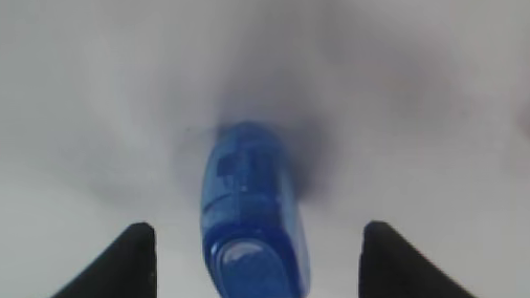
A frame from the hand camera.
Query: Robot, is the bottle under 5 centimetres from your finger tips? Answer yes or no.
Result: Yes.
